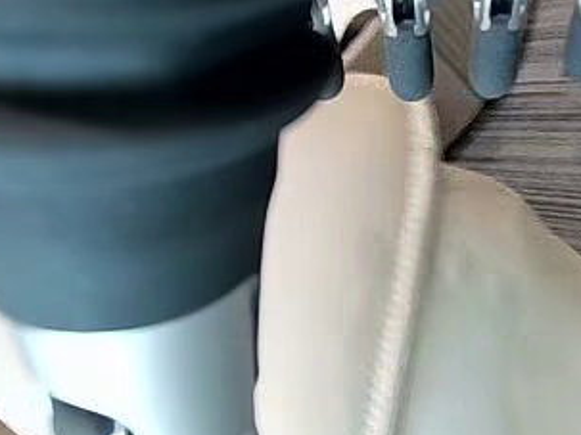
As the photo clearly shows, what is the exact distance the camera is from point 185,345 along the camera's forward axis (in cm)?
7.0

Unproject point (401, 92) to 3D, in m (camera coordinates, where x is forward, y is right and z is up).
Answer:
(0.188, 0.035, 0.040)

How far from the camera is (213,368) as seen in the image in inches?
2.90

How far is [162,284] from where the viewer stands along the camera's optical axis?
0.064 meters

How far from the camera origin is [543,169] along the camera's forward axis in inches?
27.04

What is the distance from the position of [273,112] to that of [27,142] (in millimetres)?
20

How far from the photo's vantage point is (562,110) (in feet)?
2.280

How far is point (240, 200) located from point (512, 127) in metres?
0.738

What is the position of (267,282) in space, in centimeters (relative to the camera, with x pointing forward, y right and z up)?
(30.1, -1.0, -3.2)

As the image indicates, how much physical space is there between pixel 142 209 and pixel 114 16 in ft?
0.061

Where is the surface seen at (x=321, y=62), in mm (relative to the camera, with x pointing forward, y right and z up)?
(63, 3, 16)

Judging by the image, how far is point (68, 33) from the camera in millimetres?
47

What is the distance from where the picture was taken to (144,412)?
0.074 meters

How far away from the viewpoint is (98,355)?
6.9 centimetres

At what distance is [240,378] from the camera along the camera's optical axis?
0.077m
